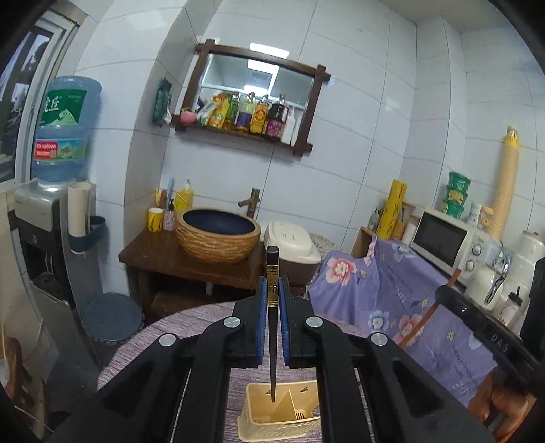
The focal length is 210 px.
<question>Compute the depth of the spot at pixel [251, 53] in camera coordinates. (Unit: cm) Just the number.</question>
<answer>83.3</answer>
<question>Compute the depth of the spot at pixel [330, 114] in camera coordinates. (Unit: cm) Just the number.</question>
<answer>105.7</answer>
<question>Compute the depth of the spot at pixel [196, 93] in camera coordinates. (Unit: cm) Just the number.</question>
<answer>90.2</answer>
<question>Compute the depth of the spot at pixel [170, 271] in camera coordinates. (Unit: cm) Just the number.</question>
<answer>72.4</answer>
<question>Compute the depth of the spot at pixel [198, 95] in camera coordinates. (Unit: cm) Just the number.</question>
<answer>92.3</answer>
